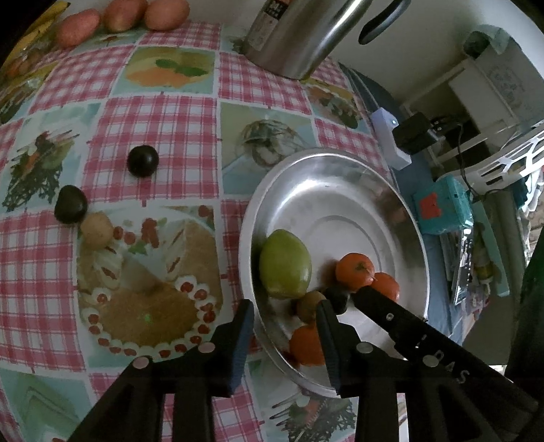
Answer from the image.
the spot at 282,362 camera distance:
12 cm
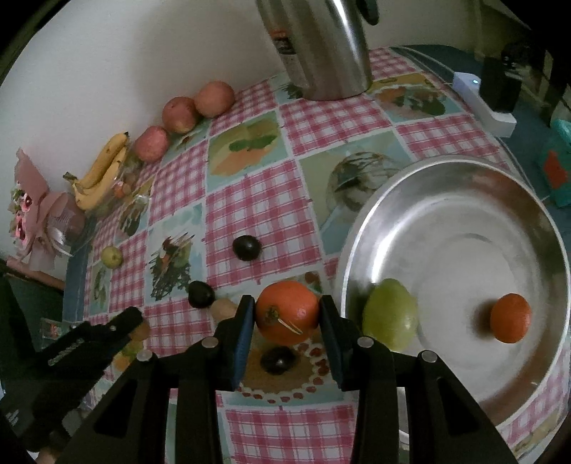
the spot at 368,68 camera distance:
21 cm
